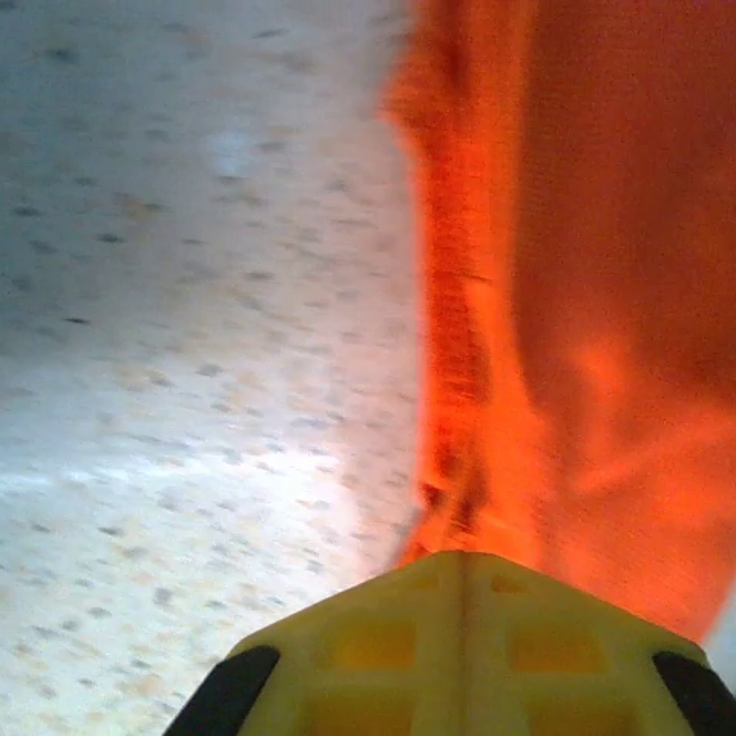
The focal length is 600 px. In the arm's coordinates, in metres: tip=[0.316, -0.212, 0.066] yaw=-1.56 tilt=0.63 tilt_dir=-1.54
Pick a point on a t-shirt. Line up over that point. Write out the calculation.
T-shirt: pixel (670, 276)
Spot straight below the gripper: (316, 428)
Gap right in the image ≈ 0.104 m
Gap up in the image ≈ 0.020 m
Image right, in the arm's axes = (cos(yaw), sin(yaw)) = (cos(-1.56), sin(-1.56)) = (0.011, -1.000)
Image up, in the arm's axes = (-sin(yaw), cos(yaw)) = (1.000, 0.011)
Move = gap right × image right + gap up × image up = 0.104 × (0.011, -1.000) + 0.020 × (1.000, 0.011) = (0.021, -0.104) m
New position = tip + move = (0.316, -0.212) + (0.021, -0.104) = (0.337, -0.316) m
Length of the move = √(0.021² + (-0.104)²) = 0.106 m
Lined up before moving (within 0.02 m)? 0.106 ≥ 0.02, so no
